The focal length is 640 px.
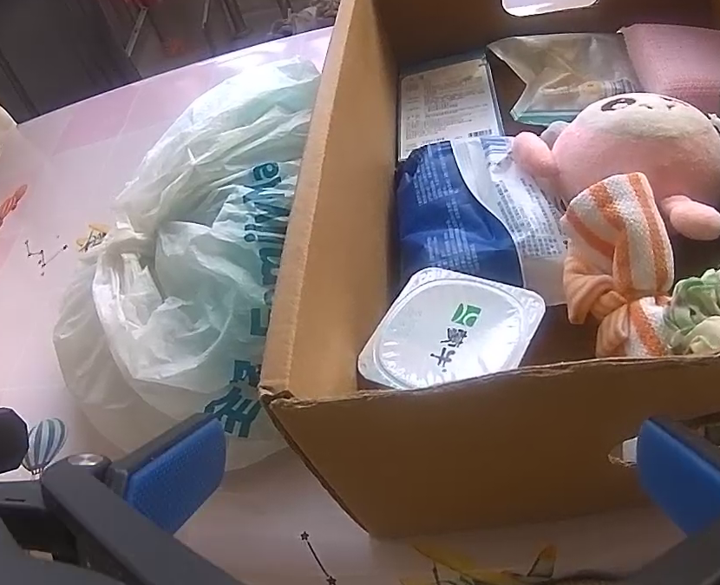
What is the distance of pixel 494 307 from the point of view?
10.49 inches

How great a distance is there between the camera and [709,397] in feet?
0.641

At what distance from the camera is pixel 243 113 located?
36.3 cm

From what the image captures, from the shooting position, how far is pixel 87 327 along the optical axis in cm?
34.4

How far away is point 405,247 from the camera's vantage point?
0.344m

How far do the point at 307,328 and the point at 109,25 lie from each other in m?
1.026

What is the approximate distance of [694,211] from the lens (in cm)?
27.1

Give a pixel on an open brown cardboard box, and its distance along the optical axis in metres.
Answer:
[592,424], 0.206 metres

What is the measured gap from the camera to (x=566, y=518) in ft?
0.872

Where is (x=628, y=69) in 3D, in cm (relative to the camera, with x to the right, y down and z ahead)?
(18.8, -15.9, 41.3)

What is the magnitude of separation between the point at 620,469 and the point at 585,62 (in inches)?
12.29

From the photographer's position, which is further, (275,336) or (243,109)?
(243,109)

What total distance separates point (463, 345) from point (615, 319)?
0.069 m

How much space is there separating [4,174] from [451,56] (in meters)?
0.538

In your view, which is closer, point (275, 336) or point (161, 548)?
point (161, 548)

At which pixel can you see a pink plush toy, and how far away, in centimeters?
(639, 142), 30.0 centimeters

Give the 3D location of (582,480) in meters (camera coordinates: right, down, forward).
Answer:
(0.086, 0.074, 0.237)

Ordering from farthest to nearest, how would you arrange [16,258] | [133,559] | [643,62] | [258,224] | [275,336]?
1. [16,258]
2. [643,62]
3. [258,224]
4. [275,336]
5. [133,559]

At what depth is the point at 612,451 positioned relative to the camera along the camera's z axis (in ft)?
0.723
